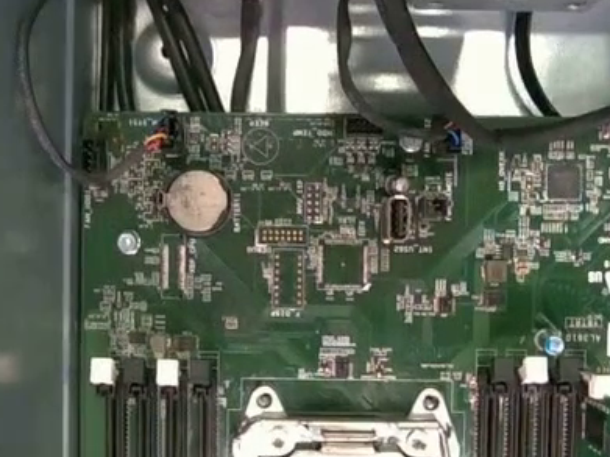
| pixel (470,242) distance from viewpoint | 8.3 inches |
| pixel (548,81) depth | 8.8 inches |
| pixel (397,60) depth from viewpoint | 8.9 inches |
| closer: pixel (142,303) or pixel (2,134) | pixel (2,134) |
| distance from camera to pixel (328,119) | 8.3 inches |
